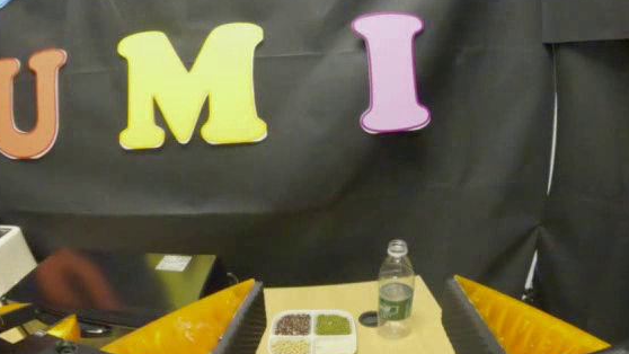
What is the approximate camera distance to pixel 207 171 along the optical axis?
0.824 metres

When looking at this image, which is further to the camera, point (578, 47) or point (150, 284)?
point (578, 47)

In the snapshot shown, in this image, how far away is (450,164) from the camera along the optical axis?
0.841 m

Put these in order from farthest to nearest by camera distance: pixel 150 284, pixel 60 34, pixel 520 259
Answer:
1. pixel 520 259
2. pixel 60 34
3. pixel 150 284

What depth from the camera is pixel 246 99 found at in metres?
0.788

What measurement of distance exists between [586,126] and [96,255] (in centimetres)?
112.2

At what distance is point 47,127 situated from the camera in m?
0.721

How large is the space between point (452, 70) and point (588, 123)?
381 mm

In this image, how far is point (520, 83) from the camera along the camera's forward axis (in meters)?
0.788

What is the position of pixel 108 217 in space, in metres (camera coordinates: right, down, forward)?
(-0.493, 0.118, 0.762)

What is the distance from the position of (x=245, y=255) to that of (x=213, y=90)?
45.2cm

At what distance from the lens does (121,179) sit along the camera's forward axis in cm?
77.4

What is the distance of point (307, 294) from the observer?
0.771m

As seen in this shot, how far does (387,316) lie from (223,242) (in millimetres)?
450

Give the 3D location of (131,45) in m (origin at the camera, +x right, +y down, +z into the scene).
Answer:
(-0.438, -0.332, 0.716)

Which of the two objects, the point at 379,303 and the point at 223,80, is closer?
the point at 379,303

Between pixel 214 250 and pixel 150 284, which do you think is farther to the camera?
pixel 214 250

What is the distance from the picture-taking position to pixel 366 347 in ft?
1.922

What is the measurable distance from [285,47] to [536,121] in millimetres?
670

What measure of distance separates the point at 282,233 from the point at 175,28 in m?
0.607

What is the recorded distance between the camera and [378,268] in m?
0.900

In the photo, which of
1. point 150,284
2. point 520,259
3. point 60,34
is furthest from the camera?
point 520,259

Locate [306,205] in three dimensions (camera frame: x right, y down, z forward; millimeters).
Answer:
(-20, 76, 840)
